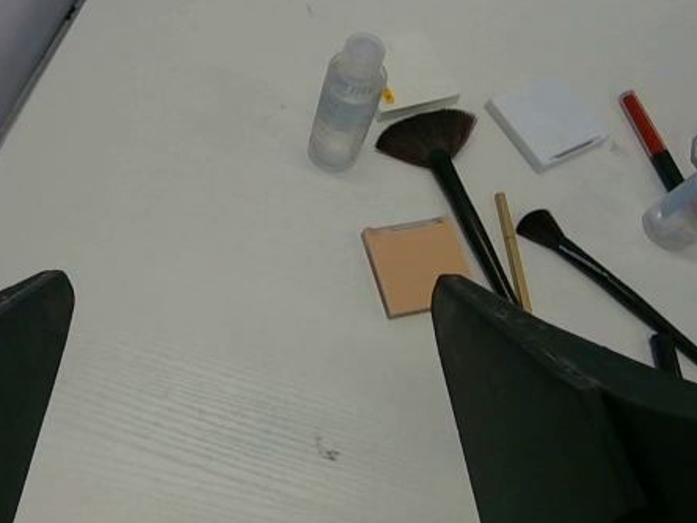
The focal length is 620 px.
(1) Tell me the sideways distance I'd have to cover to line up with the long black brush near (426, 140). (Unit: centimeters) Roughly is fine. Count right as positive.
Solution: +12
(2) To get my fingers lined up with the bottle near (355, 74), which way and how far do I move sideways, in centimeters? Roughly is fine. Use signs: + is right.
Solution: +6
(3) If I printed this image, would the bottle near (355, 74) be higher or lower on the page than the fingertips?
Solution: higher
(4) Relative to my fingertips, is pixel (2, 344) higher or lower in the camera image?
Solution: lower
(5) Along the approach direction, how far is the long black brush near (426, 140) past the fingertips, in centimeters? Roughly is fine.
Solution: 27
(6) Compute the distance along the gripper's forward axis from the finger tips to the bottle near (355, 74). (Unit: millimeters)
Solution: 235
